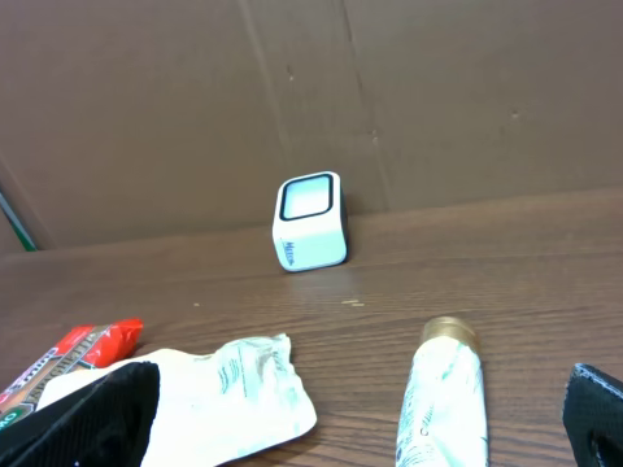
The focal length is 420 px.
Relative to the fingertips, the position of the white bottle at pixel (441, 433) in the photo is lower.
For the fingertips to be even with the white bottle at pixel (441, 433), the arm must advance 9.9 cm.
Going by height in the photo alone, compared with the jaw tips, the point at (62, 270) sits higher.
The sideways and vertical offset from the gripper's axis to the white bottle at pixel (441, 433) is 4.7 cm right and 13.4 cm down.
